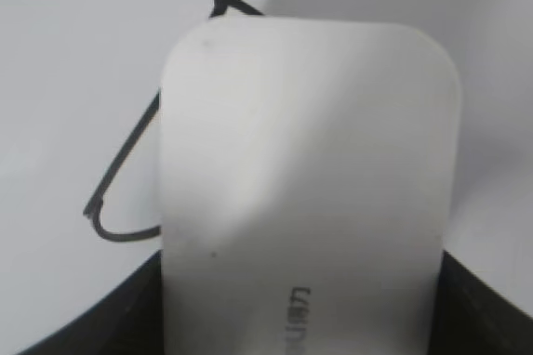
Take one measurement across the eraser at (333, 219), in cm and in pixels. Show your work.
Actual size ≈ 5.9 cm
Opposite edges: (162, 216), (445, 221)
Size in the image = sqrt((445 - 162)^2 + (221 - 216)^2) = 283 px
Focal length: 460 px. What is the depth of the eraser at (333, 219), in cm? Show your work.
Distance = focal length * actual size / size in the image = 460 * 5.9 / 283 = 9.6 cm
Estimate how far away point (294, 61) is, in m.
0.089
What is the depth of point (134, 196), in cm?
16.7
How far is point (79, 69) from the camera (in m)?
0.163
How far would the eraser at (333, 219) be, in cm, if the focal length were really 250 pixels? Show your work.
Distance = focal length * actual size / size in the image = 250 * 5.9 / 283 = 5.2 cm
